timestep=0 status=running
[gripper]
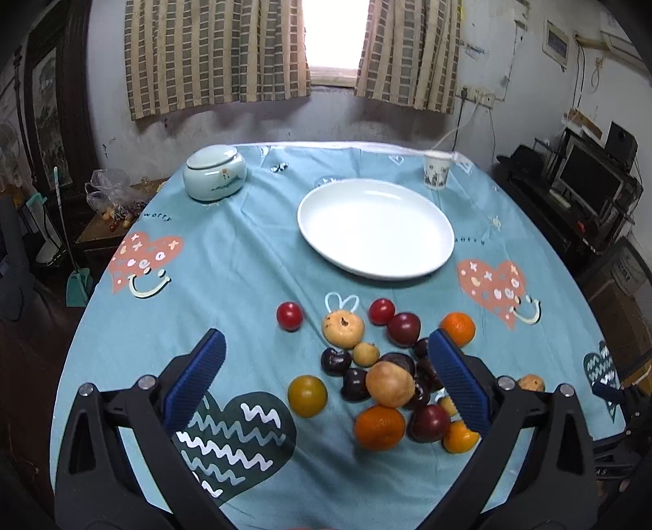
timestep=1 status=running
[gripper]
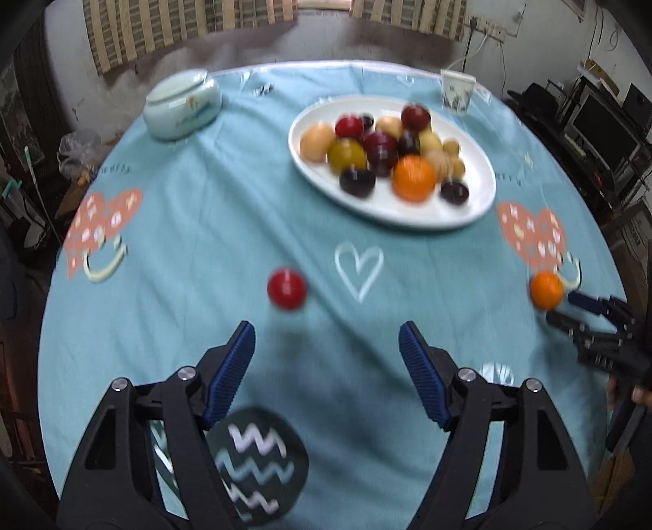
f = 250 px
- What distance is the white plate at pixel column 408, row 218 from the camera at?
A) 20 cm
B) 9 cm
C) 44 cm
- A
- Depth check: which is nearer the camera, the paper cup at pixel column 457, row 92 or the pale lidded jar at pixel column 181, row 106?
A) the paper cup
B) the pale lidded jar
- B
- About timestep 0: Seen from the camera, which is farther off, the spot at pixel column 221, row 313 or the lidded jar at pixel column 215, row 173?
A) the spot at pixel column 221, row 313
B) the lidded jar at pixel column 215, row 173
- B
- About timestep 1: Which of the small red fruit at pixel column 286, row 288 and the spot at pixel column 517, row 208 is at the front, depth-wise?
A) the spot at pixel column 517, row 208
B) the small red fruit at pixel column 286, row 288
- B
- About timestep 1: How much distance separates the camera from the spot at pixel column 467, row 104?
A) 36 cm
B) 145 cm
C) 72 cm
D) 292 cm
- A
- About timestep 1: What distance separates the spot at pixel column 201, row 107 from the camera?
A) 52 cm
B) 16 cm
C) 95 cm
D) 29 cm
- D
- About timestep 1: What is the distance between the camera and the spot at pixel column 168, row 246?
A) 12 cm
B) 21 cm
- B
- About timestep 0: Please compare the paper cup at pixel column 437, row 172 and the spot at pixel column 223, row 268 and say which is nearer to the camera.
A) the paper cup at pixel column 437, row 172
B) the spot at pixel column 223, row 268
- B
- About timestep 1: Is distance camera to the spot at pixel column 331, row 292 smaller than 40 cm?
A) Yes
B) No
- A
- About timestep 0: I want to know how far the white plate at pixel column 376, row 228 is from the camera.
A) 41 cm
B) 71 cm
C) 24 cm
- A
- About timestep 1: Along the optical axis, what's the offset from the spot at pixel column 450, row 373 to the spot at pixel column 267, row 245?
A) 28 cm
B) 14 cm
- B
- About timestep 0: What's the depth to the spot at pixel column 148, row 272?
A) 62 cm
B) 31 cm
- B
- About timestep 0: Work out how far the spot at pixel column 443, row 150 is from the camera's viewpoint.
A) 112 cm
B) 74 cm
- A
